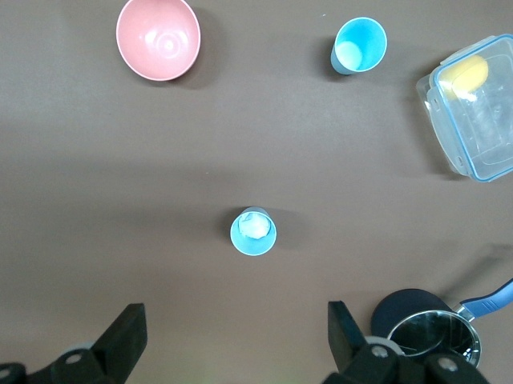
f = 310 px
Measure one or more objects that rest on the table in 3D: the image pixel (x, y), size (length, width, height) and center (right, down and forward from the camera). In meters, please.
blue plastic cup: [361, 44], [0.082, 0.072, 0.062], [0.160, -0.227, 0.495] m
blue plastic cup: [253, 233], [0.075, 0.075, 0.056], [-0.005, 0.072, 0.562] m

